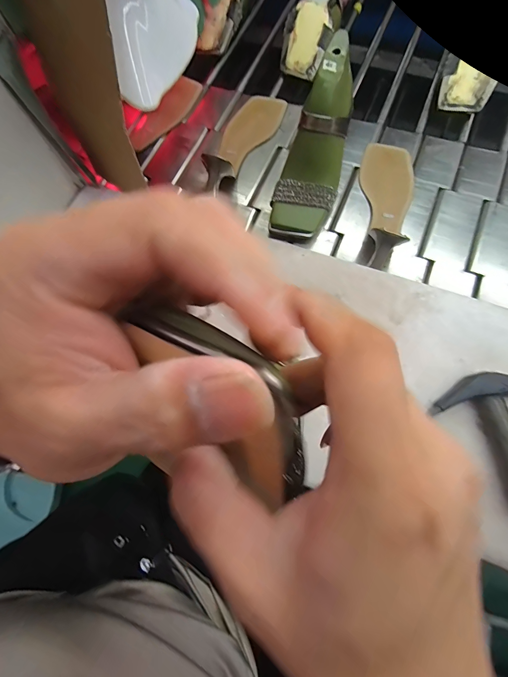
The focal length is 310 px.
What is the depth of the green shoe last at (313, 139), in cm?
41.9
